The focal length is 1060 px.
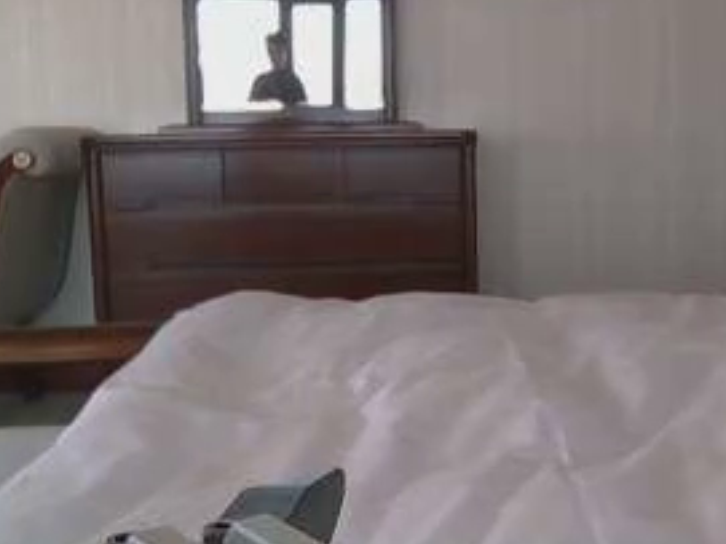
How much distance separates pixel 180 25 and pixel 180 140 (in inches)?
24.25

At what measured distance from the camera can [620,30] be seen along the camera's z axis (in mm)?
3659

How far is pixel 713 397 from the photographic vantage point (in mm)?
1088

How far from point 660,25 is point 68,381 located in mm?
2310

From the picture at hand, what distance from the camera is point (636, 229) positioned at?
12.325ft

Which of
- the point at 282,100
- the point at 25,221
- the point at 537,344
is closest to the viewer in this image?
the point at 537,344

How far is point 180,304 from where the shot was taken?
3.32m

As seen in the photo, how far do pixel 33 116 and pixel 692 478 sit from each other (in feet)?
10.69

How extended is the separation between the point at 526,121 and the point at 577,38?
34.6 cm

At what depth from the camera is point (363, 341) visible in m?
1.43

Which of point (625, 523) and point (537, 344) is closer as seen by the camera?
point (625, 523)

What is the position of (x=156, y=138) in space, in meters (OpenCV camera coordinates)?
(-0.600, -0.400, 3.259)

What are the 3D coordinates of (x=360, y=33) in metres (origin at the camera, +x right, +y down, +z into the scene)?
(-0.003, -0.819, 3.653)

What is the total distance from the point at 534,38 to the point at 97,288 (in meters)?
1.67

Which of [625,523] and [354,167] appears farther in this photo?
[354,167]

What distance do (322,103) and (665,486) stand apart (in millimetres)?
2972

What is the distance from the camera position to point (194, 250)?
10.811 feet

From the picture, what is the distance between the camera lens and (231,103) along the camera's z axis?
367.9 centimetres

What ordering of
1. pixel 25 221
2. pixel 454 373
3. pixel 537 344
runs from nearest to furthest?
pixel 454 373 → pixel 537 344 → pixel 25 221

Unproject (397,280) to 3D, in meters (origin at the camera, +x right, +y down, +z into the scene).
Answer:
(0.114, 0.024, 3.295)

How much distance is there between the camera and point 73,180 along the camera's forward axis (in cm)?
339.2

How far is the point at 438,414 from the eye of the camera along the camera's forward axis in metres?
1.06

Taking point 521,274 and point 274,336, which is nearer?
point 274,336
